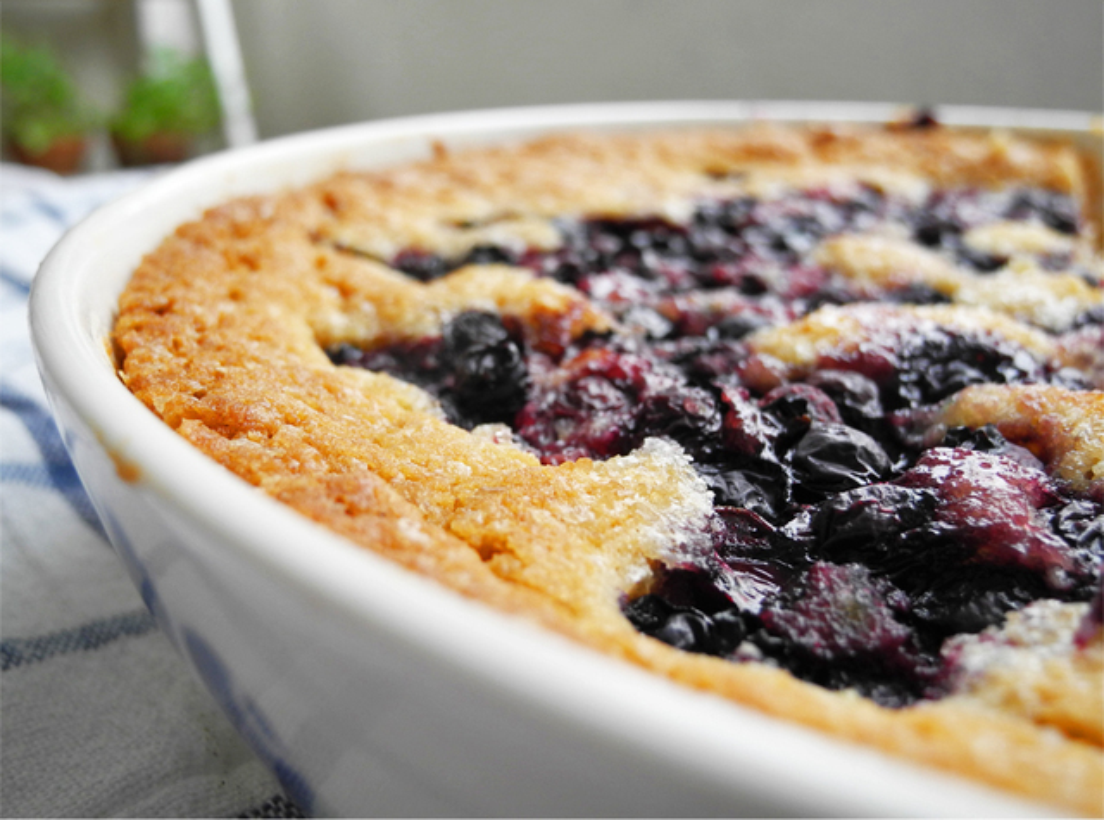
the terracotta pot at (54, 154) depth (from camera): 1.78 meters
3D dist the terracotta pot at (54, 154) to the potted plant at (166, 111): 0.16 meters
length of the terracotta pot at (54, 154): 0.10 meters
the potted plant at (166, 111) depth estimate: 1.81 meters
the potted plant at (166, 111) size along longest axis: 0.18 meters
